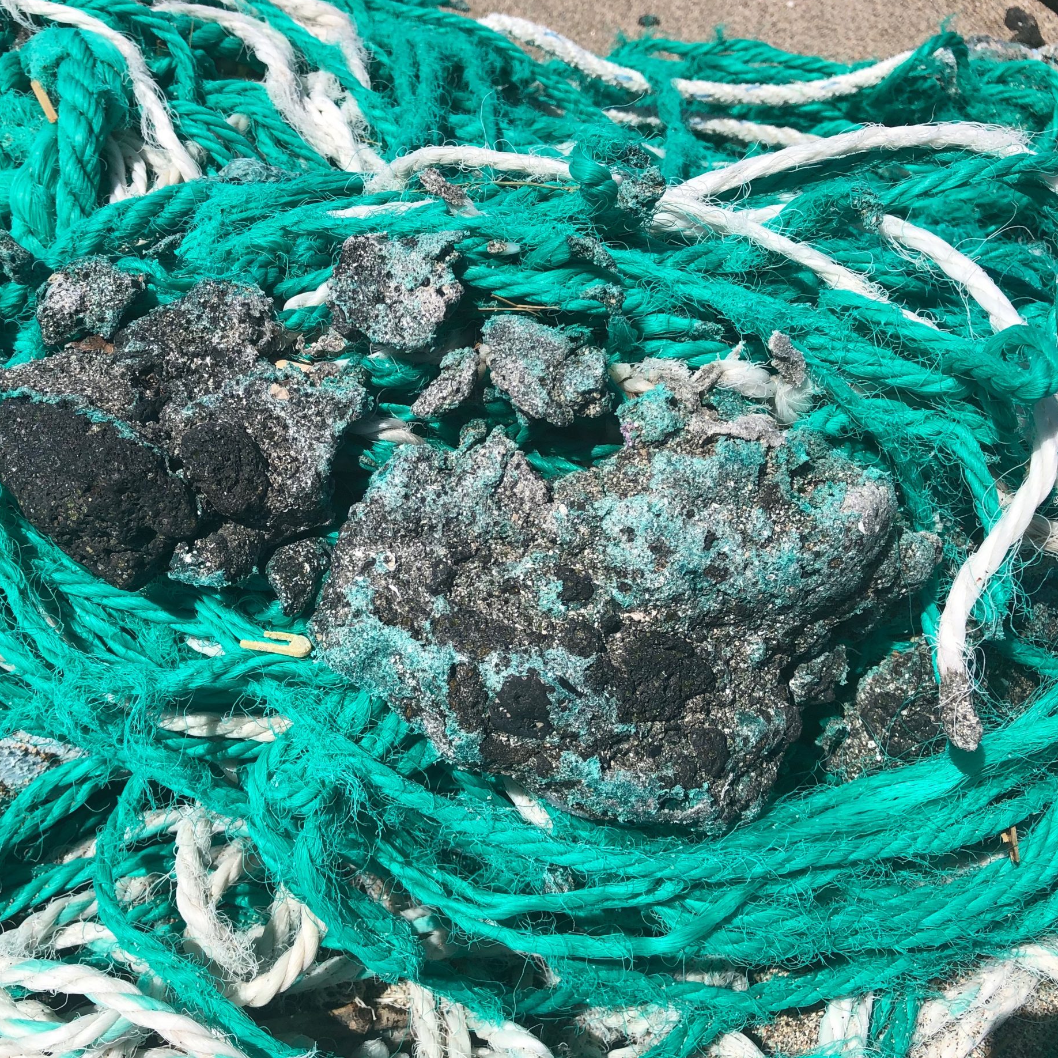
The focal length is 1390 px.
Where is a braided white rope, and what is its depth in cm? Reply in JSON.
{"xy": [1012, 513], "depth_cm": 36.1}
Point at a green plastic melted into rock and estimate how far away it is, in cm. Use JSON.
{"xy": [618, 603], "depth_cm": 36.0}
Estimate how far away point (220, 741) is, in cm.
38.6
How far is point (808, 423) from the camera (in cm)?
37.3
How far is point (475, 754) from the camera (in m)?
0.364
